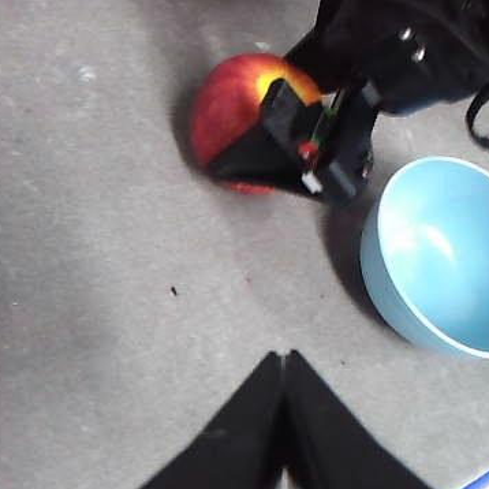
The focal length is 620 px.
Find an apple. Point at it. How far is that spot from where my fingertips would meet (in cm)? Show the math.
Where the fingertips would meet: at (289, 366), depth ≈ 12.3 cm
Apple: at (234, 90), depth ≈ 32.4 cm
Ahead = object depth - fingertip depth = 32.4 - 12.3 = 20.1 cm
Right of the fingertips ≈ -2.7 cm
Down from the fingertips ≈ -9.6 cm
Distance = √(ahead² + right² + down²) = √(20.1² + (-2.7)² + (-9.6)²) = 22.4 cm
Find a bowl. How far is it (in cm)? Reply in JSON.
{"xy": [455, 252], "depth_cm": 41.0}
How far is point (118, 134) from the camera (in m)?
0.353
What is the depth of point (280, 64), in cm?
34.2
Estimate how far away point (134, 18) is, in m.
0.392
